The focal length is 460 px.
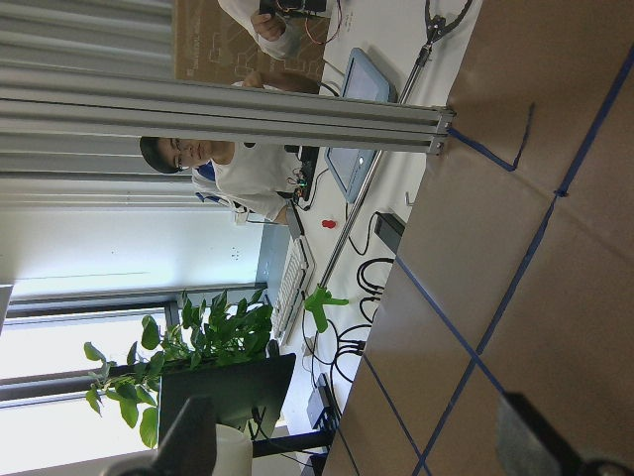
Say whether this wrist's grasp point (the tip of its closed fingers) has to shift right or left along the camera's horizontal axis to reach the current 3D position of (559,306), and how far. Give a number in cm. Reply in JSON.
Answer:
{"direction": "right", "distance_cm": 25.2}

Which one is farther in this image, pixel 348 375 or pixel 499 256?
pixel 348 375

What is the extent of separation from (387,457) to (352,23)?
0.96 metres

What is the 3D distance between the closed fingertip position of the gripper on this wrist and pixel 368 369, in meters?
0.79

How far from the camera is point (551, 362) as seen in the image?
0.52 m

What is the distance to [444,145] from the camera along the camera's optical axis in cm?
67.5

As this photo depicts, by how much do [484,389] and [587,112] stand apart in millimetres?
365

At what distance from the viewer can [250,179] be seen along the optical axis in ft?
5.56

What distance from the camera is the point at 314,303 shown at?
43.96 inches

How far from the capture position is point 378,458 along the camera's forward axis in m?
0.89

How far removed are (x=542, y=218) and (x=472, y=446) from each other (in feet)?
1.11

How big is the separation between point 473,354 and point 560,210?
0.783 feet

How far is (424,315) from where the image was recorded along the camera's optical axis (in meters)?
0.74

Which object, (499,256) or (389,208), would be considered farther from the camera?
(389,208)

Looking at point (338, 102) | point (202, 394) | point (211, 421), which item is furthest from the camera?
point (202, 394)

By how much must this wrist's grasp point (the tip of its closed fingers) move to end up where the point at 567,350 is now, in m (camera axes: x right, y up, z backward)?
(0.257, -0.064, -0.338)

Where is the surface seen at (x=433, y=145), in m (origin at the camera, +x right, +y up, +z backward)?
(0.165, 0.134, -0.664)

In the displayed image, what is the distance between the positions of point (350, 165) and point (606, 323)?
0.70 metres

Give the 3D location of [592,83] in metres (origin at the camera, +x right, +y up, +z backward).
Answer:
(0.277, 0.156, -0.464)

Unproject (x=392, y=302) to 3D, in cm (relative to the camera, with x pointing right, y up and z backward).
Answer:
(13.2, -11.6, -82.6)

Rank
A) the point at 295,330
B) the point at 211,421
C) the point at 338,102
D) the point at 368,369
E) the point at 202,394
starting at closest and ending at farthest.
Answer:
the point at 211,421 < the point at 338,102 < the point at 368,369 < the point at 202,394 < the point at 295,330

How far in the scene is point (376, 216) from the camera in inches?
39.46

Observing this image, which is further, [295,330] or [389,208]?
[295,330]

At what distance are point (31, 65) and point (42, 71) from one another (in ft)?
0.04

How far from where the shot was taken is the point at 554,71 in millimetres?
505

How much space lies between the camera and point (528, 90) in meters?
0.54

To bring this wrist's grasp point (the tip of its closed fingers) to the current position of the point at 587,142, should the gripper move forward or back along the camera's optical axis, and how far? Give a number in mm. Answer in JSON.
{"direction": "forward", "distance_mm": 311}
